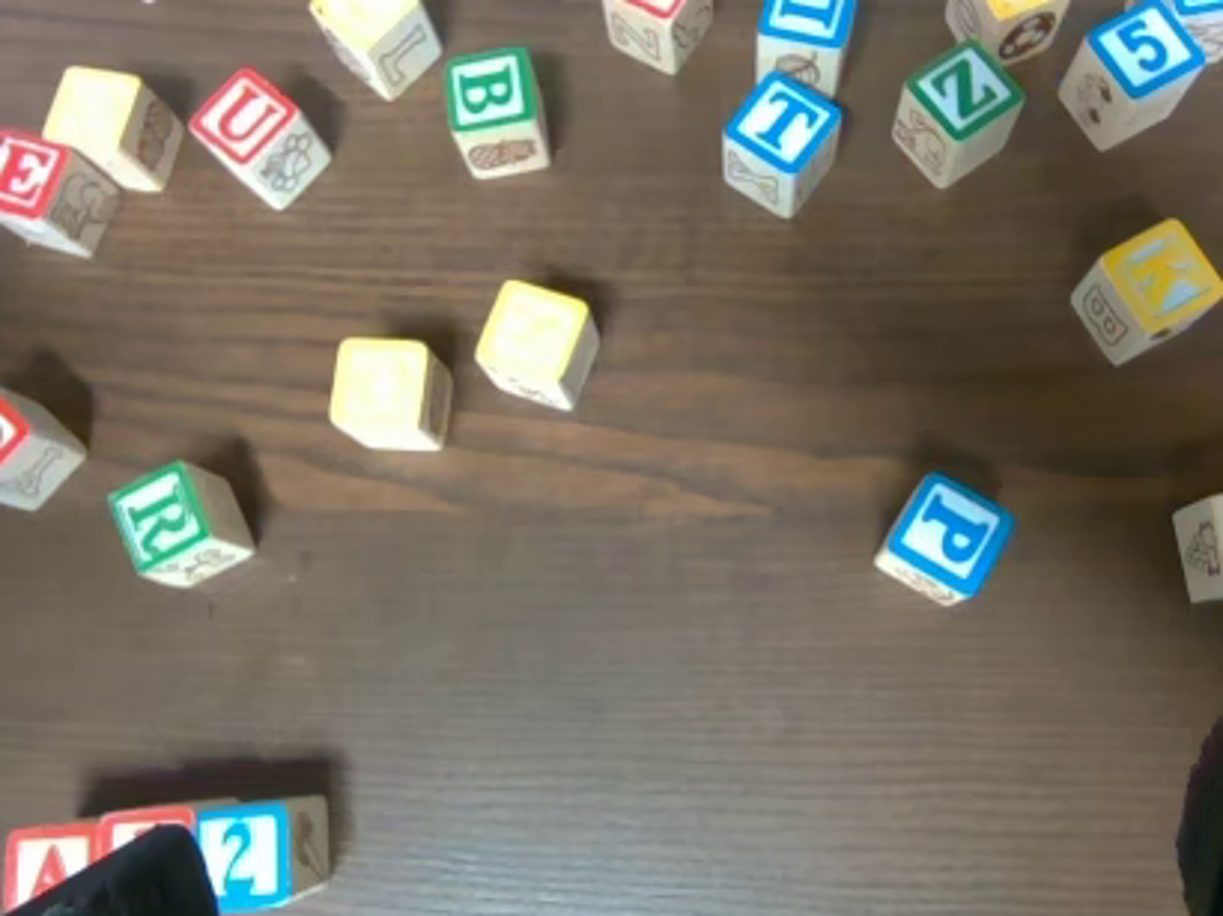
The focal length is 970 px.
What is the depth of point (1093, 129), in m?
0.345
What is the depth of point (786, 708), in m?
0.319
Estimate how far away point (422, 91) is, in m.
0.370
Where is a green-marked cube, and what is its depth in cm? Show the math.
Location: (961, 102)
Endpoints: (916, 73), (996, 154)
Apparent size = sqrt((996 - 916)**2 + (154 - 73)**2) = 114 px
True size ~ 4.0 cm
Depth = focal length * true size / apparent size = 970 * 4.0 / 114 = 34.0 cm
